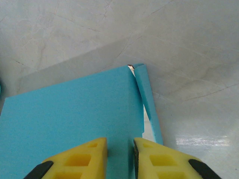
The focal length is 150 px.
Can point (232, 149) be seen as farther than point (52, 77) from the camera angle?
No

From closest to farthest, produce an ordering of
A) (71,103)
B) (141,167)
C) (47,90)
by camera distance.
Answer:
(141,167)
(71,103)
(47,90)

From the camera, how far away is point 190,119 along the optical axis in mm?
125

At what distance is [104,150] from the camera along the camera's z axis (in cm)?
7.9

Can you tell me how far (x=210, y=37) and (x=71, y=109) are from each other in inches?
4.88

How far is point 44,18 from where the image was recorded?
0.166 meters

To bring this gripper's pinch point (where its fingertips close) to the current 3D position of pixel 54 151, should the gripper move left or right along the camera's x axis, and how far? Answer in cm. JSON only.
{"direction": "left", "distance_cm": 5.5}

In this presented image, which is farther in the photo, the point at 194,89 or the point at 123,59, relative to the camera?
the point at 123,59

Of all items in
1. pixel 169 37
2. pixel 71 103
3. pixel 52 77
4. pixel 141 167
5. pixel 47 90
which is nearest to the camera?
pixel 141 167

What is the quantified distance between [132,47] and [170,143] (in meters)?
0.096

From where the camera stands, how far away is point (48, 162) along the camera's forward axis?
0.063m

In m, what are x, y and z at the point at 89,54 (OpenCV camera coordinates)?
(-0.029, -0.037, 0.152)

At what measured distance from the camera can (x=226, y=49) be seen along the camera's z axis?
10.1cm

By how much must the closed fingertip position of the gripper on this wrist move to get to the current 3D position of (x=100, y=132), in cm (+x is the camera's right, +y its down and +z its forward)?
(-1.4, -0.4, 1.4)

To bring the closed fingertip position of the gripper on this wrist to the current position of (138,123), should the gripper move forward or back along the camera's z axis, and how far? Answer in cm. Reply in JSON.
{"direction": "forward", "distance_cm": 2.5}

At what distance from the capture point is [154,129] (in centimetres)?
13.4

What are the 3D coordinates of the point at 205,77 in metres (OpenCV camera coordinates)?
(0.067, -0.009, 0.111)

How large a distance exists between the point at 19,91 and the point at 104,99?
0.183 meters

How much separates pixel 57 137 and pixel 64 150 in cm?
1.5

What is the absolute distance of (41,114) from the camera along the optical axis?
15.1cm

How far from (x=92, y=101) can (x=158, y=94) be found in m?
0.059

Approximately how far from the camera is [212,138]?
0.398 feet

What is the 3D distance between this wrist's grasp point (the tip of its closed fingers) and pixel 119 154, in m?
0.006

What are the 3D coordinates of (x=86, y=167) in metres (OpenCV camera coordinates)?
(-0.013, 0.032, 0.059)

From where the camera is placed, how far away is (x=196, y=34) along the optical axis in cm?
10.6

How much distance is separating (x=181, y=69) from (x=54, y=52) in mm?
142

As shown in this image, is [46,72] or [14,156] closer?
[14,156]
